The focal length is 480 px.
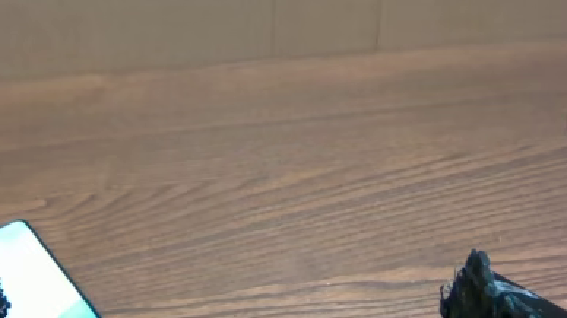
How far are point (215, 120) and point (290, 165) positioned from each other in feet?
0.354

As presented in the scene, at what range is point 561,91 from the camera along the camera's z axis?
0.568 metres

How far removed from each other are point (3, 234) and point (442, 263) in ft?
1.006

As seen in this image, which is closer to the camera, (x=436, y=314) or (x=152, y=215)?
(x=436, y=314)

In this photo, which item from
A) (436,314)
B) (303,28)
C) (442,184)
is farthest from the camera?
(303,28)

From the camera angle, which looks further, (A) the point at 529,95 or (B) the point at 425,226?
(A) the point at 529,95

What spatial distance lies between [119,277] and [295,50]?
0.415 meters

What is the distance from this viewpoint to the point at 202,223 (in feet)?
1.170

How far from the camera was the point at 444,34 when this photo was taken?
68.2cm

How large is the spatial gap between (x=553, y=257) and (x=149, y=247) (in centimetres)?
27.8

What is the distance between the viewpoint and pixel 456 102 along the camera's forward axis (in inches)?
21.09

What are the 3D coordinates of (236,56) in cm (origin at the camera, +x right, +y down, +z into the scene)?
(-6.4, -13.7, 61.9)

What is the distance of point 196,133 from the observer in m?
0.463

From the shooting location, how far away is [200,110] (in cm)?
50.3

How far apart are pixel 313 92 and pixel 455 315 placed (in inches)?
17.83

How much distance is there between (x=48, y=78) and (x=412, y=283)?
480mm

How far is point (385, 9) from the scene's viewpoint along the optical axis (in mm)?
638

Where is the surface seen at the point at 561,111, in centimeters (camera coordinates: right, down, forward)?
(29.2, -5.1, 52.7)

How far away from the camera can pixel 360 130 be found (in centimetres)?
48.0

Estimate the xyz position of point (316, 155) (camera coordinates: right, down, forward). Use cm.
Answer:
(2.9, -0.4, 43.9)

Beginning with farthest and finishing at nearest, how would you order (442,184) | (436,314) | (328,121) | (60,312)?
(328,121), (442,184), (436,314), (60,312)

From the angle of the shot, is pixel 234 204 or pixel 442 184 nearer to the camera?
pixel 234 204

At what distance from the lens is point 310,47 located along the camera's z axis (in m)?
0.639
